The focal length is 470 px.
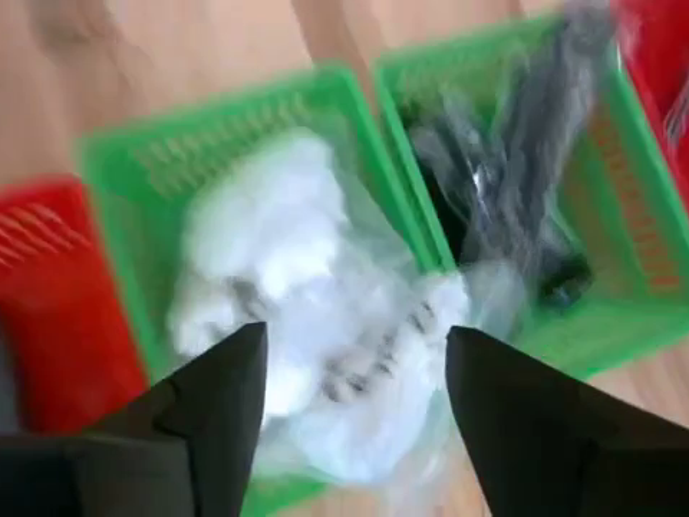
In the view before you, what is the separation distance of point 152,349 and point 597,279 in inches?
8.71

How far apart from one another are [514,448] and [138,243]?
16.4 cm

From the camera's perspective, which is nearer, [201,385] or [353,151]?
[201,385]

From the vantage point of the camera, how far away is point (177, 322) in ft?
0.526

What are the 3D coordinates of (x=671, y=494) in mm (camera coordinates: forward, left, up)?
(49, -33, -24)

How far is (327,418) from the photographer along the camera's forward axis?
0.463 ft

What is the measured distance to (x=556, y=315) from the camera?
9.75 inches

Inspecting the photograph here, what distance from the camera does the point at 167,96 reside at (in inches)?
9.12

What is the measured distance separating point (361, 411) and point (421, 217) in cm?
8.4

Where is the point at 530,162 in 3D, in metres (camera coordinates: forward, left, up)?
(0.219, -0.085, 0.044)

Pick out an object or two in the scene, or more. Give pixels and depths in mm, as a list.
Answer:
- green bin (577, 187): 251 mm

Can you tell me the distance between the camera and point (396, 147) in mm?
191

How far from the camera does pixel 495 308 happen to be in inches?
6.65

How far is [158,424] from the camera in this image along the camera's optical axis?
5.9 centimetres

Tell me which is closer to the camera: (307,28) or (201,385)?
(201,385)

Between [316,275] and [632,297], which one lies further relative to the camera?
[632,297]

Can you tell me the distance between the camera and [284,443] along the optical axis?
0.510 feet
